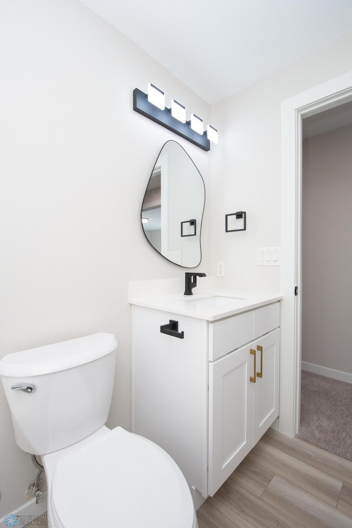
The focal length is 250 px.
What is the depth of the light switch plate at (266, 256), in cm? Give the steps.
Edge pixels: (256, 256), (279, 256)
Physical span ~ 15.6 cm
Span in the image = 279 - 256 = 23 px
Depth = focal length * physical span / span in the image = 250 * 15.6 / 23 = 169.6 cm
